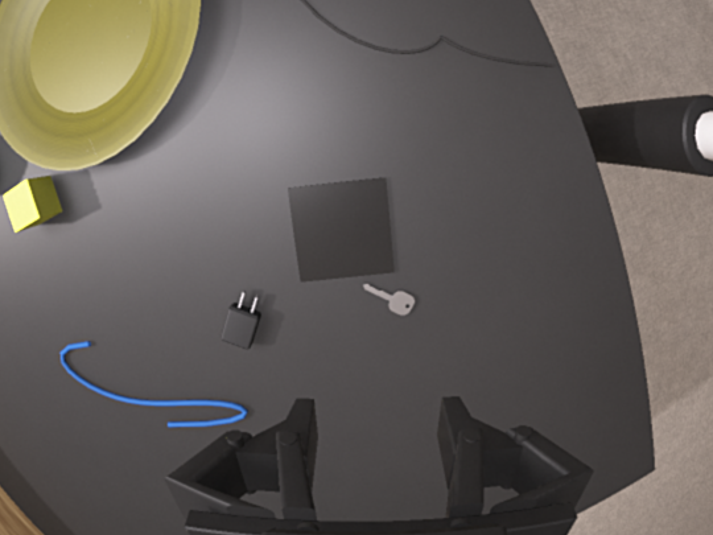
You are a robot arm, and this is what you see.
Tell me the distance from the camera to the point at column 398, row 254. 38.7 centimetres
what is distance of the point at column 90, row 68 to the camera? 33.2 centimetres
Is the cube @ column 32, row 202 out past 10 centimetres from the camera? Yes
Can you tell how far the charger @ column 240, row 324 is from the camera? 38.7 centimetres
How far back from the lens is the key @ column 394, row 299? 39.4 centimetres
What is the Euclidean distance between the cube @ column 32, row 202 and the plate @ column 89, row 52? 15.4 centimetres
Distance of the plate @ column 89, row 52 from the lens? 32.7 centimetres
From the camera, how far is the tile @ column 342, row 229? 37.8 centimetres
